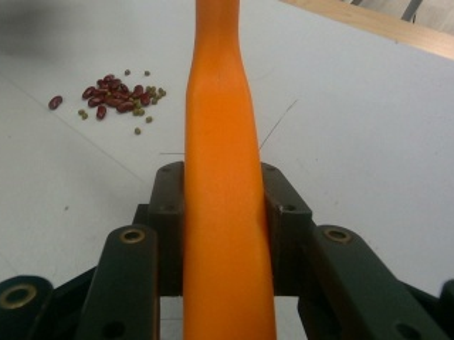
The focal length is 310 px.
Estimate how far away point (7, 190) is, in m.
0.209
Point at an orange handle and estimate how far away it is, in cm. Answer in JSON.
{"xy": [229, 295], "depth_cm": 7.2}
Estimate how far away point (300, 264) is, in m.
0.078
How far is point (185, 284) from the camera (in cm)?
7.7
